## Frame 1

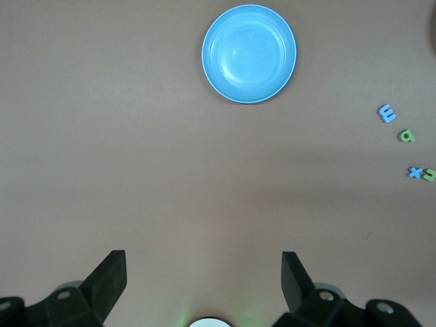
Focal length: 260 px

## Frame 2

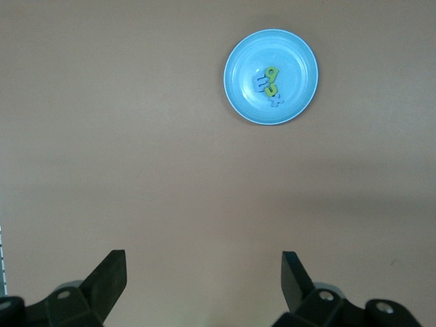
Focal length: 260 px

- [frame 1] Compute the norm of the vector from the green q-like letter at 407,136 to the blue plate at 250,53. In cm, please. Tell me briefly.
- Roughly 40 cm.
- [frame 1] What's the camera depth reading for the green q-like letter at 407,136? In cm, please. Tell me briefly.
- Its depth is about 59 cm.
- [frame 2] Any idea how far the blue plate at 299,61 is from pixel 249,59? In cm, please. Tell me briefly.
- Straight line: 11 cm.
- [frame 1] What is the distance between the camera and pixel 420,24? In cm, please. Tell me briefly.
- It's about 55 cm away.
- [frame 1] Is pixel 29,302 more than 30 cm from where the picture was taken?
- yes
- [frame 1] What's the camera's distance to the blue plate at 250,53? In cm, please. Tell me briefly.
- Roughly 57 cm from the viewpoint.
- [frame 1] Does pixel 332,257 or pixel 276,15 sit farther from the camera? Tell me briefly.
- Pixel 332,257 is further away.
